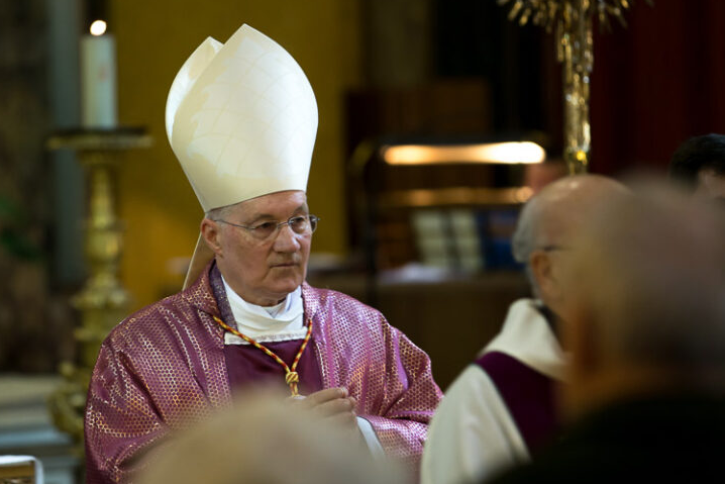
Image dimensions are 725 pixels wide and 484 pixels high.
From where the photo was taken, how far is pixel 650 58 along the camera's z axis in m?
13.6

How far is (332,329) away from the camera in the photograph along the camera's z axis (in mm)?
5383

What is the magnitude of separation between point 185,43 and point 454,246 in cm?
357

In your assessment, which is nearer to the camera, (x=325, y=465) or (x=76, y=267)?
(x=325, y=465)

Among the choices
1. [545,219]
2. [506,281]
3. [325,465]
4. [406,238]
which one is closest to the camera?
[325,465]

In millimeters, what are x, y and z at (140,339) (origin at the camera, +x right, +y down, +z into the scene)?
(-496, 217, 5146)

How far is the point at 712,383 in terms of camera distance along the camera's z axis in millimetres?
2100

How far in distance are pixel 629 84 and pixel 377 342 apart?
865 cm

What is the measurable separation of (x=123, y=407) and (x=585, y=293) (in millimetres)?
2858

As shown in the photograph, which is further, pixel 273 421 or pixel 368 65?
pixel 368 65

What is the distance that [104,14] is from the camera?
1476cm

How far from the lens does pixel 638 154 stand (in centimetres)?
1378

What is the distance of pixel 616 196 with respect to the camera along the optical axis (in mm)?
2416

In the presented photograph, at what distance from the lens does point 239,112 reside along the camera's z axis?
18.3ft

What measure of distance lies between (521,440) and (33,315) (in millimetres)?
11463

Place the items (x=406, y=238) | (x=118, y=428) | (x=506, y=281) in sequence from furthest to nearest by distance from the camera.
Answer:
1. (x=406, y=238)
2. (x=506, y=281)
3. (x=118, y=428)

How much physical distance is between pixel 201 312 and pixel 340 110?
1031 cm

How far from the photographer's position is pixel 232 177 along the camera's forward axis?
543 cm

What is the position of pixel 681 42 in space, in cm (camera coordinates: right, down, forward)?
(186, -116, 1342)

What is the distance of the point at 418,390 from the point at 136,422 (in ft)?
2.49

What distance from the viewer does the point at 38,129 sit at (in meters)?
14.7

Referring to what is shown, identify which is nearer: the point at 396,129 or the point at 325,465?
the point at 325,465

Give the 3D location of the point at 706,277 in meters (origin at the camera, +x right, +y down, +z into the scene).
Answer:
(0.32, 0.03, 2.14)
